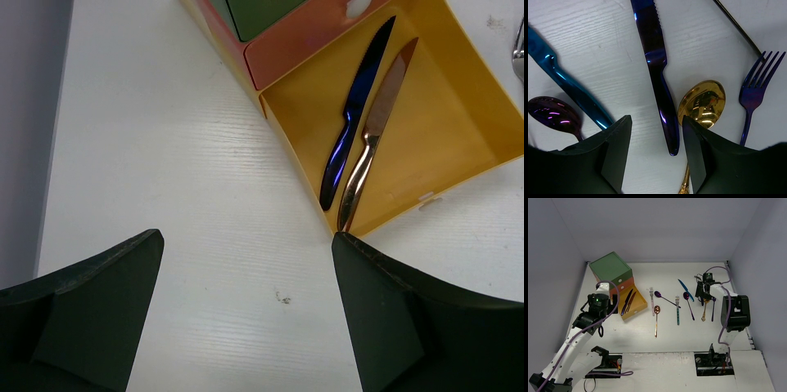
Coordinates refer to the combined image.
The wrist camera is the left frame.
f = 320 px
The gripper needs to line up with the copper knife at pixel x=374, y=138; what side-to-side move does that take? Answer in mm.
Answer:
122 mm right
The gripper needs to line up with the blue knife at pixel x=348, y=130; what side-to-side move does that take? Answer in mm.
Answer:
97 mm right
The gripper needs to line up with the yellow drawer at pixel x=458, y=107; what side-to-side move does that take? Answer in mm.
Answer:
208 mm right
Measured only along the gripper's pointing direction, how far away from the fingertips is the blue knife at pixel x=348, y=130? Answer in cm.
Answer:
about 18.4 cm
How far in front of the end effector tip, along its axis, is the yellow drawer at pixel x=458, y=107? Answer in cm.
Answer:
about 19.7 cm
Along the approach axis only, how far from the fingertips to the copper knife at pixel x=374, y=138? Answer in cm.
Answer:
about 17.6 cm
